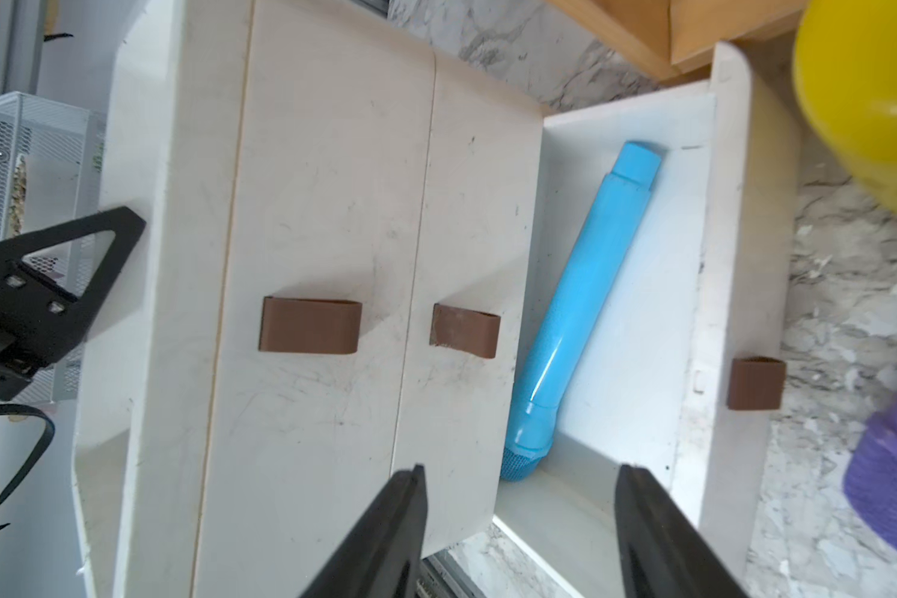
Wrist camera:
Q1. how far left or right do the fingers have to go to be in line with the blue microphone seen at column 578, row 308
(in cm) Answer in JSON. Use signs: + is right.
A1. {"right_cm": 5}

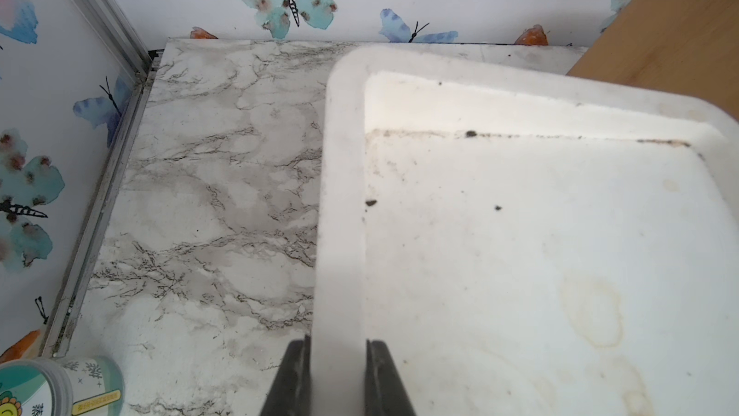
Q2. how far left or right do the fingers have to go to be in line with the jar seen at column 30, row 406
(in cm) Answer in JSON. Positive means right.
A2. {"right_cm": -23}

